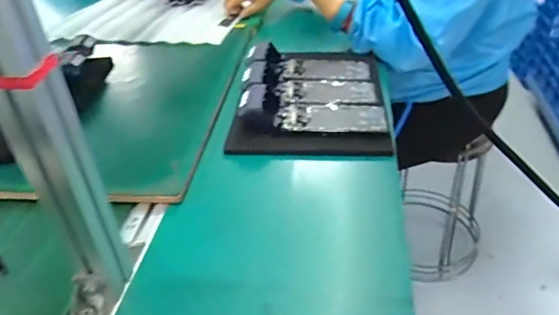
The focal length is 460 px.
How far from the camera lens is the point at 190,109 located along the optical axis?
31.31 inches

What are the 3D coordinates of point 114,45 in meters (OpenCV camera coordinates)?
(-0.363, -0.246, 1.019)

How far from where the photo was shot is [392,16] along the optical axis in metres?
0.858

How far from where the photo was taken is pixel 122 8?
115.2 centimetres

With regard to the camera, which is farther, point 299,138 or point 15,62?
point 299,138

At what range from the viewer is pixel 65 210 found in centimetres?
40.7

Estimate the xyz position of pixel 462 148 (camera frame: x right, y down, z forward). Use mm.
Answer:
(476, -24, 1206)

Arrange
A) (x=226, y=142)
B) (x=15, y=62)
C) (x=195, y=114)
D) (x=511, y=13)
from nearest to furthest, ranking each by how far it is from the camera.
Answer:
(x=15, y=62) → (x=226, y=142) → (x=195, y=114) → (x=511, y=13)

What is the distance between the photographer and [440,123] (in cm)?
123.9

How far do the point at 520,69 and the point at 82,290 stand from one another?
2468 mm

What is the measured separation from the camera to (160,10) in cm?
112.3

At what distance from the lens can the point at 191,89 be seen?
86.0 cm

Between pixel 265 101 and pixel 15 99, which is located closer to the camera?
pixel 15 99

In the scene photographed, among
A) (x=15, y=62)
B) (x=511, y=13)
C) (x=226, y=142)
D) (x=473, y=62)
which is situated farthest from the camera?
(x=473, y=62)

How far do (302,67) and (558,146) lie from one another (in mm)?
1554

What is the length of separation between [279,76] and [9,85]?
0.544 metres

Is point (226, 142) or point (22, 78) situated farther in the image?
point (226, 142)

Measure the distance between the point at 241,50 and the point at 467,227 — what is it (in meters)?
1.032

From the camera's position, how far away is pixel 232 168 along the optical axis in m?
0.666

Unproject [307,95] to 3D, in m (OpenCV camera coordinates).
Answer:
(0.046, -0.103, 0.769)

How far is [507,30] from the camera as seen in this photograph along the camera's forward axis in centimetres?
90.9

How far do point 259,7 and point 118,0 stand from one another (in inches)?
16.09

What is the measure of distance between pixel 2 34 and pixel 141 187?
0.327 meters
